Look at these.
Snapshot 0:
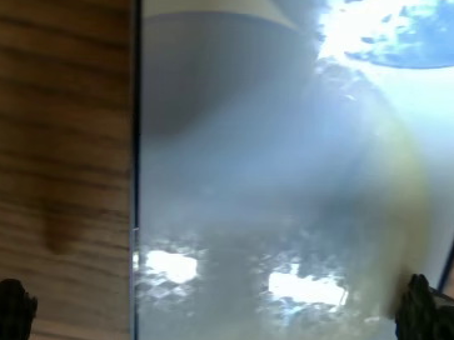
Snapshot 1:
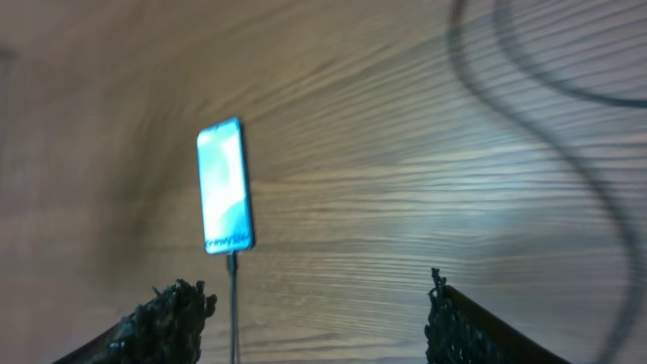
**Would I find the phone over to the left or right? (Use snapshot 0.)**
right

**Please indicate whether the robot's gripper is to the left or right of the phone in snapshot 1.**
right

